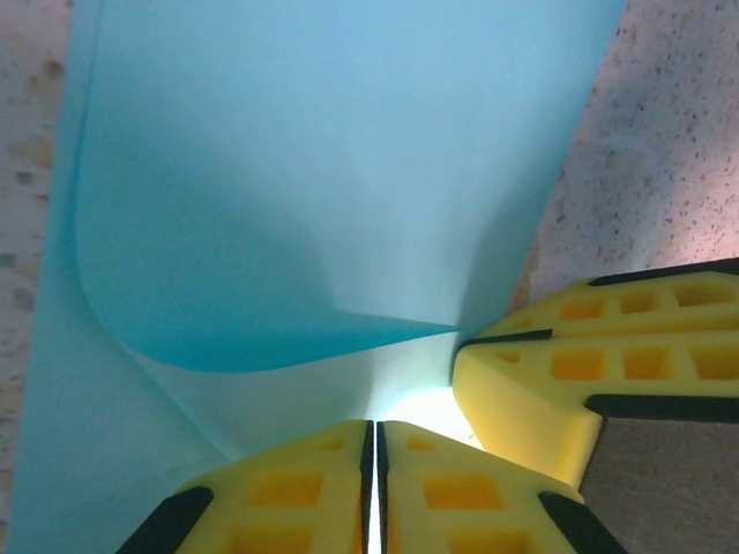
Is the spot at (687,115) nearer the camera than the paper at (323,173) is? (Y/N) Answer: N
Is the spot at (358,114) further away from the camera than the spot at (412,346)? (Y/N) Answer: N
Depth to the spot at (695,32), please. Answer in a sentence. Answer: The camera is separated from the spot at (695,32) by 4.9 in.
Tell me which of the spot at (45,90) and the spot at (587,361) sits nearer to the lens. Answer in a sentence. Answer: Comparing the spot at (45,90) and the spot at (587,361), the smaller distance from the camera belongs to the spot at (45,90).
